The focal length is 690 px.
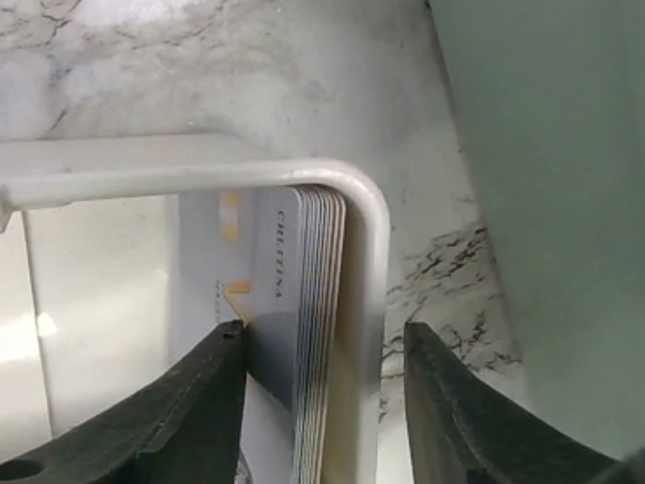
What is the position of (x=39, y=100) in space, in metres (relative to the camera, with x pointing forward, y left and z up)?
(0.163, 0.066, 0.033)

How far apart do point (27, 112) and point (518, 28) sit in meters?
0.113

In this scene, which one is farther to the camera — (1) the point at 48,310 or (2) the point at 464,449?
(1) the point at 48,310

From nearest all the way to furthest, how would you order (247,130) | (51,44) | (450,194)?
(51,44), (247,130), (450,194)

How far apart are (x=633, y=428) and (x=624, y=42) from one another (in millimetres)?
103

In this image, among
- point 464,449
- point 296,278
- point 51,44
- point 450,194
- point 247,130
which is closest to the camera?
point 464,449

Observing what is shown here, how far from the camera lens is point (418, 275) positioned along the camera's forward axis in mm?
216

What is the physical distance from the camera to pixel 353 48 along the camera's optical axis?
0.605ft

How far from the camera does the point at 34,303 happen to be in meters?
0.176

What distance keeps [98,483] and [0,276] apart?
120mm

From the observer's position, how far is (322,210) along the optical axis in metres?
0.122

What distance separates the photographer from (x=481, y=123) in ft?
0.594

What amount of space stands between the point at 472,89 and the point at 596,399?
0.293ft

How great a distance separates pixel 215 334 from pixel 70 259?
2.33 inches

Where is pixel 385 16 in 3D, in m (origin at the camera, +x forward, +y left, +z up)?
(0.184, -0.017, 0.061)

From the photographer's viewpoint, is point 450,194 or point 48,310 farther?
point 450,194

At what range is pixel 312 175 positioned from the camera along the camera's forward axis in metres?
0.122

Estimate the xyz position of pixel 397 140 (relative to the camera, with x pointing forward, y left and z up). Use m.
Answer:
(0.197, -0.022, 0.029)

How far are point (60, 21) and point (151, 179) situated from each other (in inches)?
2.37

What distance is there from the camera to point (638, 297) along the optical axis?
13.4cm

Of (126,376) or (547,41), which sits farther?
(126,376)

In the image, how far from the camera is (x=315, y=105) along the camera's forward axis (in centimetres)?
18.6

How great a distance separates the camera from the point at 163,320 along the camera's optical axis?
190 millimetres
